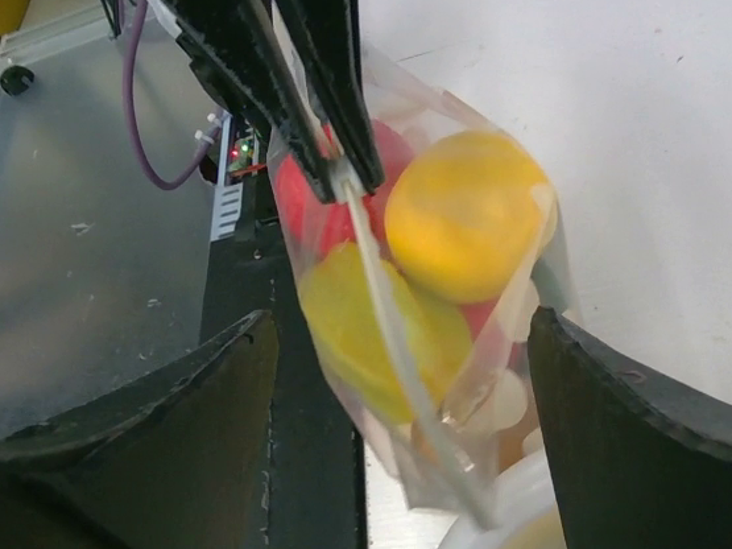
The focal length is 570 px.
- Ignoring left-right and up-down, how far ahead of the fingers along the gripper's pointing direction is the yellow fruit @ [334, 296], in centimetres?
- 3.4 centimetres.
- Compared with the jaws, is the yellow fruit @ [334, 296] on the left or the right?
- Left.
